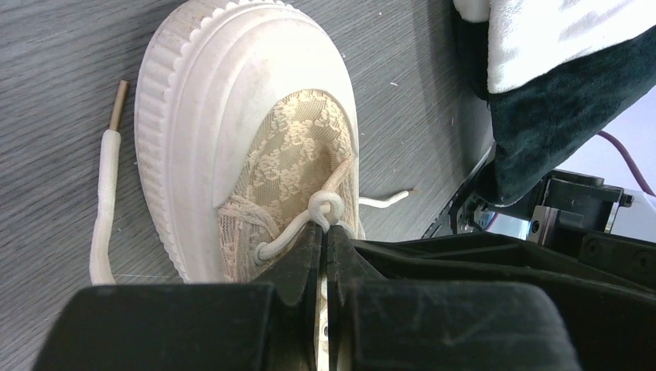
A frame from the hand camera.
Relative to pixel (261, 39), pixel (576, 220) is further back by 9.9 in.
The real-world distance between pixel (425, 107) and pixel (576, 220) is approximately 8.6 in.
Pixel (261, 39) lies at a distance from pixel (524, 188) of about 12.8 in.
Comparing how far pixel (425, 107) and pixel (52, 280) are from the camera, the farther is pixel (425, 107).
